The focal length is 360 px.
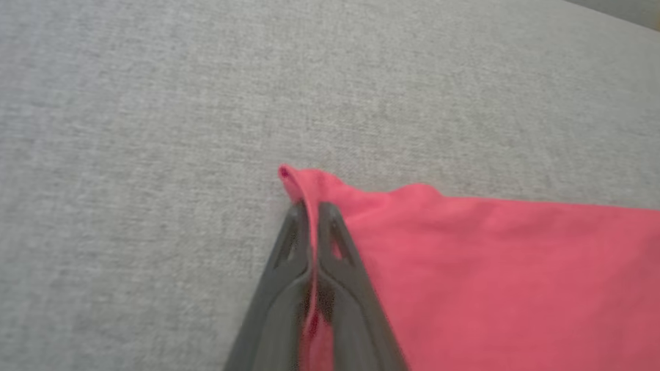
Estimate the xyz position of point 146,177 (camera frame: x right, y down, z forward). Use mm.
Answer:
(-53, -2, 100)

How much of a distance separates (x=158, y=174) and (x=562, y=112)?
17.0 cm

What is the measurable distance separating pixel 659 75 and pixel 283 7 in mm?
228

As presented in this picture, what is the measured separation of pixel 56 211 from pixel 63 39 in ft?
0.21

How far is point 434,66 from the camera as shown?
0.515 feet

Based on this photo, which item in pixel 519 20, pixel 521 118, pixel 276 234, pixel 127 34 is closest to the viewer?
pixel 276 234

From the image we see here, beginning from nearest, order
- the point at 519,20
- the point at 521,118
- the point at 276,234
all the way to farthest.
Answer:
the point at 276,234 → the point at 521,118 → the point at 519,20

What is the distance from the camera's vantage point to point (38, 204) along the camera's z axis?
0.09 metres

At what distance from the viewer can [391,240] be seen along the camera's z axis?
0.357ft

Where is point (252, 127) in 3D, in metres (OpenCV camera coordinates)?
(-0.026, -0.019, 0.117)

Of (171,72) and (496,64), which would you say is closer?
(171,72)

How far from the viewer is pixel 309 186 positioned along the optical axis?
10.8 centimetres

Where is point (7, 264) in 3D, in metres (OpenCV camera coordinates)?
(-0.079, 0.019, 0.081)

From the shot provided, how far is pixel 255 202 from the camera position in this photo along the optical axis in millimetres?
105

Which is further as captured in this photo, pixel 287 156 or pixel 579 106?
pixel 579 106

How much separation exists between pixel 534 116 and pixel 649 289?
0.08 metres

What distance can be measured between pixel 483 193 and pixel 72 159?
131 mm

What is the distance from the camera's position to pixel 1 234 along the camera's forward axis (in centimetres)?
8.4

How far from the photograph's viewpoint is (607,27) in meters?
0.23

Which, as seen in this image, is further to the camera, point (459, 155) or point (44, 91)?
point (459, 155)

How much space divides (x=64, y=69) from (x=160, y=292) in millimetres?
82

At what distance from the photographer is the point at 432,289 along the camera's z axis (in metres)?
0.10

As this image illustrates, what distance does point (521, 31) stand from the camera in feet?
0.64
